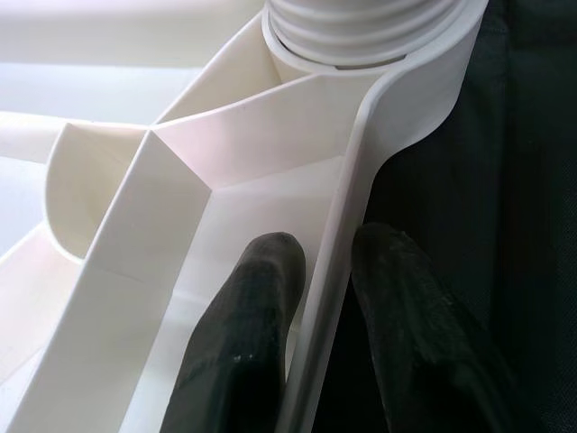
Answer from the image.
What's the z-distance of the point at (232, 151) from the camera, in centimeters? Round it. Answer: 13 cm.
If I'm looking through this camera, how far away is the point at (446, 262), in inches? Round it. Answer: 4 in.
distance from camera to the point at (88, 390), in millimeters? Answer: 108 mm.
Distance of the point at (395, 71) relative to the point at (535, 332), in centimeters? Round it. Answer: 8 cm.
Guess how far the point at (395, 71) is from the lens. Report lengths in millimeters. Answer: 97 mm.
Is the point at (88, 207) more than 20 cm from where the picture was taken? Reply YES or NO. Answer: NO.
